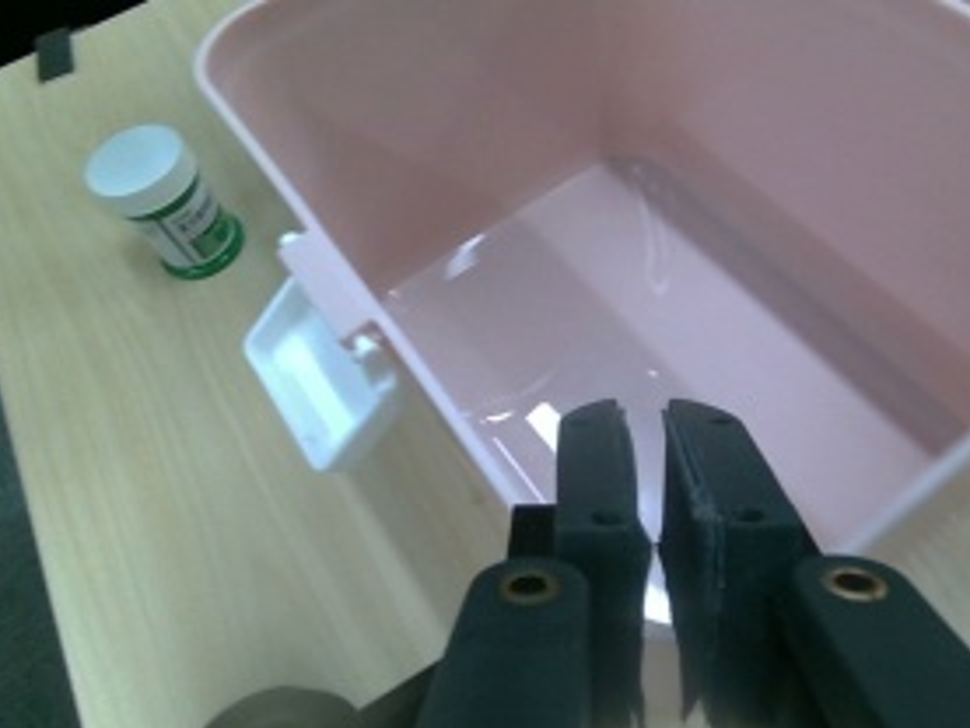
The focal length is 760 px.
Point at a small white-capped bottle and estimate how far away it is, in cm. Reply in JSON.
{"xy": [141, 173], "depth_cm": 30.0}
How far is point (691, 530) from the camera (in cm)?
8.5
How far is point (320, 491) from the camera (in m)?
0.282
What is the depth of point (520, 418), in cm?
28.5
